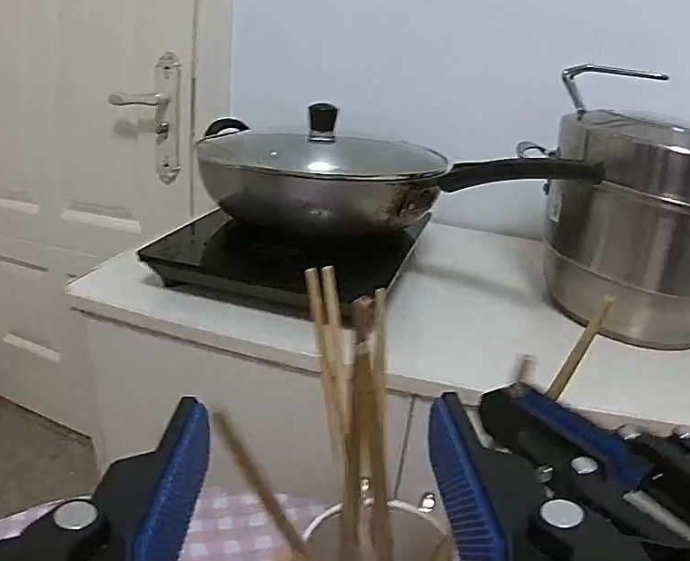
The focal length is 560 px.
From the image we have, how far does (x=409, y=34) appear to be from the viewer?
83.1cm

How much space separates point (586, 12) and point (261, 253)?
0.615m

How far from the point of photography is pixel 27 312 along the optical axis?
132.5 centimetres

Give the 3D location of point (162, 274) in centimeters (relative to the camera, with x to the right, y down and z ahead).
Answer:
(-19.9, -0.6, 59.4)

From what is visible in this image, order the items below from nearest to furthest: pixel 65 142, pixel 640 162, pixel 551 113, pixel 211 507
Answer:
pixel 211 507
pixel 640 162
pixel 551 113
pixel 65 142

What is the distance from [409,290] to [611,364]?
0.828 ft

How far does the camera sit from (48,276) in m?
1.253

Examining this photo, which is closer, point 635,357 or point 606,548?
point 606,548

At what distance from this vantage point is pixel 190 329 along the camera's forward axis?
1.768 feet

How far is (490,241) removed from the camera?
868 mm

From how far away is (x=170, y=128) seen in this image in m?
1.003

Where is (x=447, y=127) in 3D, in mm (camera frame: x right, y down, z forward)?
(165, -244, 868)

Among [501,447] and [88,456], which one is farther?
[88,456]

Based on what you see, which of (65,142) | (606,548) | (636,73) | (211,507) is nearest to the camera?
(606,548)

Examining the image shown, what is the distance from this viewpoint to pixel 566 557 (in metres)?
0.076

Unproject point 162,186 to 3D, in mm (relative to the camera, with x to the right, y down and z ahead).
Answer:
(-359, -185, 1056)

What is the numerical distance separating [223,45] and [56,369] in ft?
3.187

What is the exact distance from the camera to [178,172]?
3.384 feet

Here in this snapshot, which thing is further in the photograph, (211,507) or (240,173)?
(240,173)

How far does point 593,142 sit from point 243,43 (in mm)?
632

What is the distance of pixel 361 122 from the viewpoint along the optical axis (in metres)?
0.905

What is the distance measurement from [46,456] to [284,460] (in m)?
1.103

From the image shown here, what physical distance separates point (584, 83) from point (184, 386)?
2.337ft
